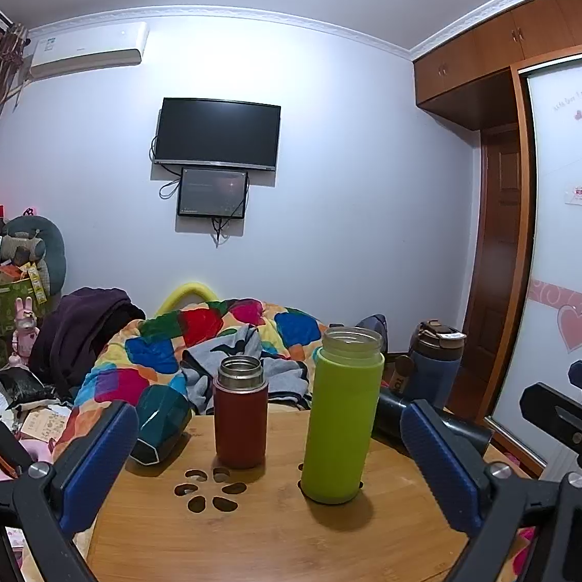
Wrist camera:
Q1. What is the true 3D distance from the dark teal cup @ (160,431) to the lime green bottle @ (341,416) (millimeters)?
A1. 203

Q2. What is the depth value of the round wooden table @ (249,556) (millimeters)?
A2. 217

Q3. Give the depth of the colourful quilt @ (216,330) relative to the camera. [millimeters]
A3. 970

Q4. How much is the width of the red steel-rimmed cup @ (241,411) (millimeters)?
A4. 57

